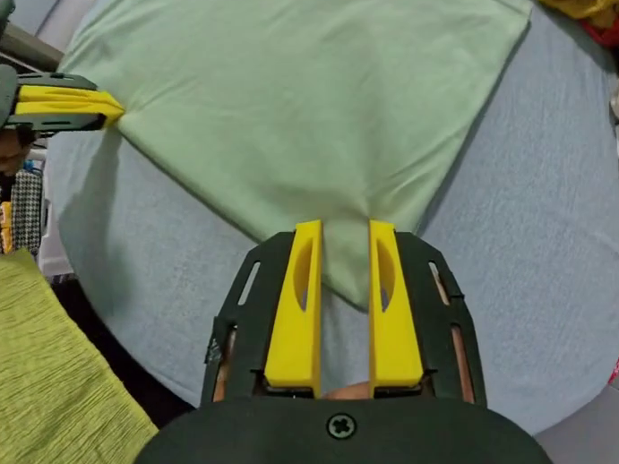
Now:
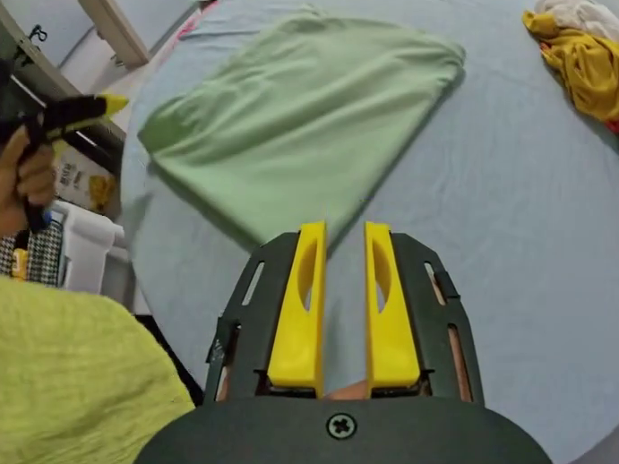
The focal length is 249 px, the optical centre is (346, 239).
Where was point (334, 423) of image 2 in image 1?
on the gripper
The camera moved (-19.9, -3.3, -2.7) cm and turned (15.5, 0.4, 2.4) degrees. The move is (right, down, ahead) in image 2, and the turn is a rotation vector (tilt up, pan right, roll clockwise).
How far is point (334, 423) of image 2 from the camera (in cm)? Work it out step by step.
Match in image 1: it moves with the camera, so can't triangulate
Depth ≈ 4.8 cm
